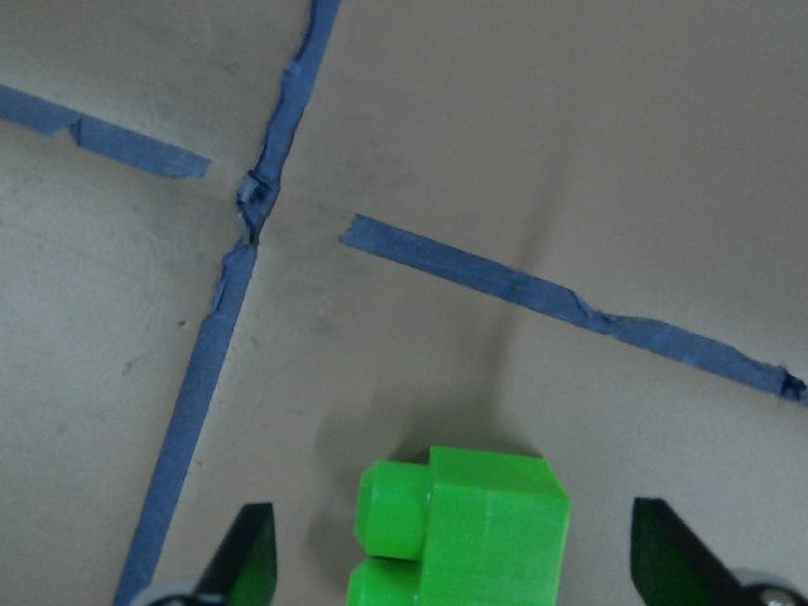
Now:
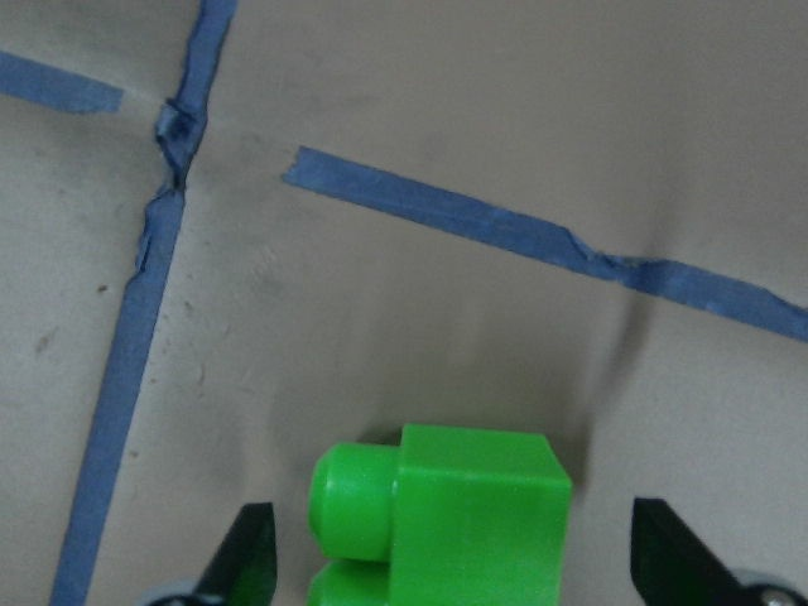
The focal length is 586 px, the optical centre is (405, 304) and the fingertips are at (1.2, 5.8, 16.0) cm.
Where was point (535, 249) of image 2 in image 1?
[546, 306]
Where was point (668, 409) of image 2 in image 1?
[649, 441]
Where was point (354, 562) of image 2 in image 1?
[388, 560]
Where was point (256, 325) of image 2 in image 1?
[311, 359]
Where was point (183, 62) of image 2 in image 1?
[262, 140]
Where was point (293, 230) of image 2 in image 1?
[346, 282]
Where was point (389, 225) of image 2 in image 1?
[426, 281]
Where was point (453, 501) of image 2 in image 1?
[477, 512]
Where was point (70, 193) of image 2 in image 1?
[159, 243]
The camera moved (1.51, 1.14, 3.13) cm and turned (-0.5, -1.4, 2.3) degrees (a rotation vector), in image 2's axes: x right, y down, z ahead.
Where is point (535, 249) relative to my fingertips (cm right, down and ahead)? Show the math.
In image 1: (546, 306)
Lens distortion: small
With the camera's turn undone = (546, 306) rotated by (0.5, 1.4, -2.3) degrees = (561, 295)
Disparity in y = 295 − 249 = 46 px
Pixels from centre = 295 − 304 = -9 px
Depth = (focal length × move down − pixels from centre × move ahead) ÷ disparity = (586 × 1.14 − (-9) × 3.13) ÷ 46 = (668.04 − (-28.17)) ÷ 46 = 696.21 ÷ 46 = 15.1 cm
Right of the camera = (x − centre x) × depth ÷ focal length = (535 − 405) × 15.1 ÷ 586 = 3.3 cm
Down from the camera = (y − centre y) × depth ÷ focal length = (249 − 304) × 15.1 ÷ 586 = -1.4 cm
Offset = (right, down, depth) − fingertips = (3.3, -1.4, 15.1) − (1.2, 5.8, 16.0) = (2.1, -7.2, -0.9) cm
Between the fingers? no
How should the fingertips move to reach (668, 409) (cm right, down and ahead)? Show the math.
In image 1: (649, 441)
Lens distortion: small
With the camera's turn undone = (649, 441) rotated by (0.5, 1.4, -2.3) degrees = (671, 427)
Disparity in y = 427 − 409 = 18 px
Pixels from centre = 427 − 304 = 123 px
Depth = (focal length × move down − pixels from centre × move ahead) ÷ disparity = (586 × 1.14 − 123 × 3.13) ÷ 18 = (668.04 − 384.99) ÷ 18 = 283.05 ÷ 18 = 15.7 cm
Right of the camera = (x − centre x) × depth ÷ focal length = (668 − 405) × 15.7 ÷ 586 = 7.0 cm
Down from the camera = (y − centre y) × depth ÷ focal length = (409 − 304) × 15.7 ÷ 586 = 2.8 cm
Offset = (right, down, depth) − fingertips = (7.0, 2.8, 15.7) − (1.2, 5.8, 16.0) = (5.8, -3.0, -0.3) cm
Between the fingers? no
